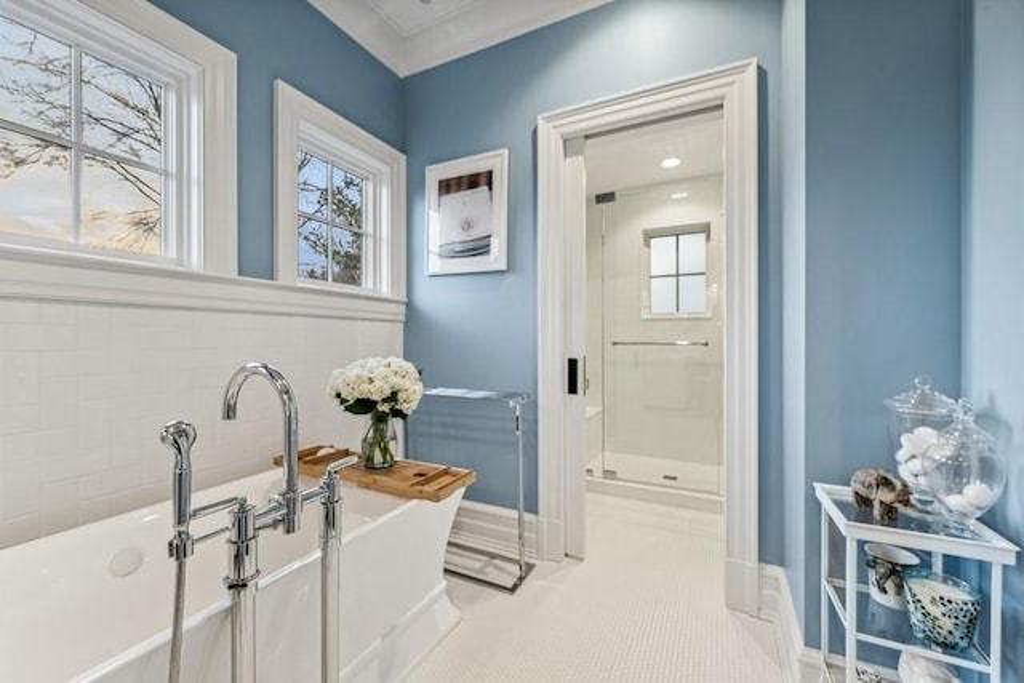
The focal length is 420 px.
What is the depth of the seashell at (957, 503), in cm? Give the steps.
Edge pixels: (943, 501), (974, 506)
Physical size ≈ 7.2 cm
Size in pixels = √((974 - 943)² + (506 - 501)²) = 31 px
Depth = focal length × physical size / size in pixels = 420 × 7.2 / 31 = 97.5 cm
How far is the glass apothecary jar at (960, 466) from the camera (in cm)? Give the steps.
Edge pixels: (962, 399), (965, 534)
Physical size ≈ 31.8 cm
Size in pixels = √((965 - 962)² + (534 - 399)²) = 135 px
Depth = focal length × physical size / size in pixels = 420 × 31.8 / 135 = 98.9 cm
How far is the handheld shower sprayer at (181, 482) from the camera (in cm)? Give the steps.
Edge pixels: (177, 420), (177, 561)
Physical size ≈ 28.2 cm
Size in pixels = 561 - 420 = 141 px
Depth = focal length × physical size / size in pixels = 420 × 28.2 / 141 = 84.0 cm
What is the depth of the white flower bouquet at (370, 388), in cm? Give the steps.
Edge pixels: (329, 382), (423, 390)
Physical size ≈ 36.2 cm
Size in pixels = √((423 - 329)² + (390 - 382)²) = 94 px
Depth = focal length × physical size / size in pixels = 420 × 36.2 / 94 = 161.7 cm
